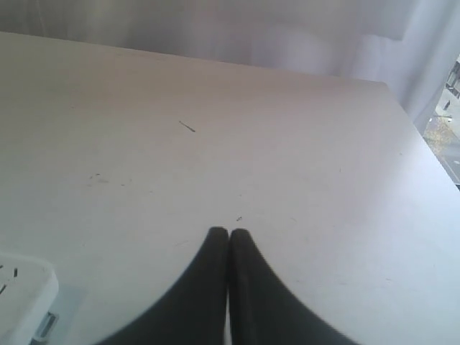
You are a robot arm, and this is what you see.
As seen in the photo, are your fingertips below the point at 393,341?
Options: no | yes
no
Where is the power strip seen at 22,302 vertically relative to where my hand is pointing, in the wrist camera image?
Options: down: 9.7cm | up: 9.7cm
down: 9.7cm
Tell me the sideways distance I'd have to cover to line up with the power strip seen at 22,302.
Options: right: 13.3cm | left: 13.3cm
left: 13.3cm
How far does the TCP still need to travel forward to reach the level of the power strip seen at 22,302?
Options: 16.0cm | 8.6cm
8.6cm
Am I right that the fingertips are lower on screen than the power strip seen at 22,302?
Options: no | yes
no
